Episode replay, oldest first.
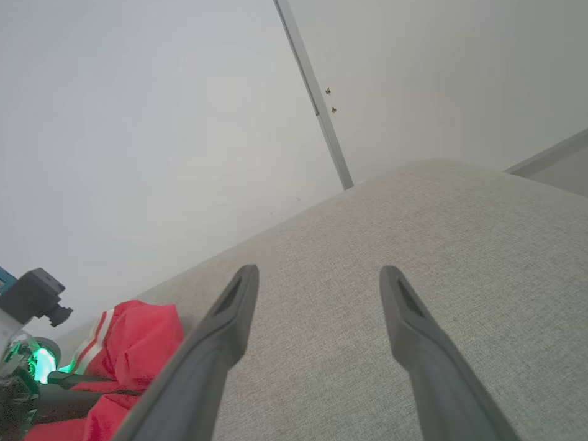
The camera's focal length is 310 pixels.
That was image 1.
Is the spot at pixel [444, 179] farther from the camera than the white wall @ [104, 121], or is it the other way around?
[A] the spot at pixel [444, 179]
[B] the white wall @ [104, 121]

[B] the white wall @ [104, 121]

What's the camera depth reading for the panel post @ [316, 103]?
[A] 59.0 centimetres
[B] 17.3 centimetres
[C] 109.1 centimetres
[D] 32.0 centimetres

[A] 59.0 centimetres

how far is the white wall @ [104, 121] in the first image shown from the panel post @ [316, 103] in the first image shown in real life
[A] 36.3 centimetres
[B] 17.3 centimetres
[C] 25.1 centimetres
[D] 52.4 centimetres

[A] 36.3 centimetres

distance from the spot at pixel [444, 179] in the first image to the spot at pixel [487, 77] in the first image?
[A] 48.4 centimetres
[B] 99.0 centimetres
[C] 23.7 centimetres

[A] 48.4 centimetres

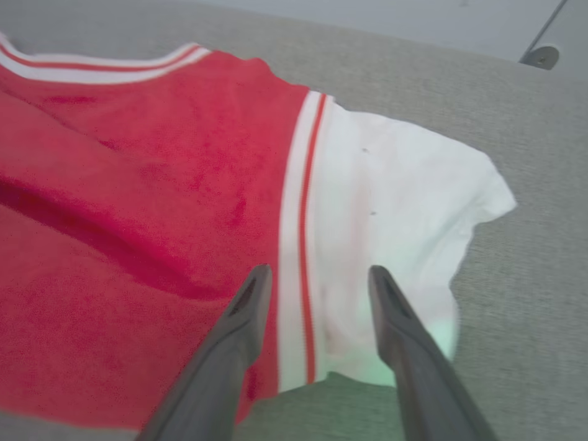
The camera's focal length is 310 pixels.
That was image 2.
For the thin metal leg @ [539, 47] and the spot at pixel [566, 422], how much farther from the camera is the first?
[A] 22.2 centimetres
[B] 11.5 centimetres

[A] 22.2 centimetres

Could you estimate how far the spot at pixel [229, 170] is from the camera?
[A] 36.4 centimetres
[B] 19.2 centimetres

[B] 19.2 centimetres

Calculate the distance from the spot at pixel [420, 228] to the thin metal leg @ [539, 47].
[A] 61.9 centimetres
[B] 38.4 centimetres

[B] 38.4 centimetres

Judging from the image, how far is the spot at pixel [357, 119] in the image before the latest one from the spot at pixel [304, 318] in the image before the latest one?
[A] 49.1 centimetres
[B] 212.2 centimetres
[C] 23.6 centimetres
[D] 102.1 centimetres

[A] 49.1 centimetres

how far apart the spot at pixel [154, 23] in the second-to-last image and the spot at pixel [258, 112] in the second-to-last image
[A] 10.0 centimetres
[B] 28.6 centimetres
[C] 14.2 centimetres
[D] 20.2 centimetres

[D] 20.2 centimetres

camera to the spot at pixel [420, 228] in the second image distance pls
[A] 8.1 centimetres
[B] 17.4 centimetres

[B] 17.4 centimetres

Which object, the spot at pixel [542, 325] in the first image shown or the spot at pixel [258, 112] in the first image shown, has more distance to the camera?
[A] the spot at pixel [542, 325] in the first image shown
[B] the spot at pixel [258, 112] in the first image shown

[B] the spot at pixel [258, 112] in the first image shown

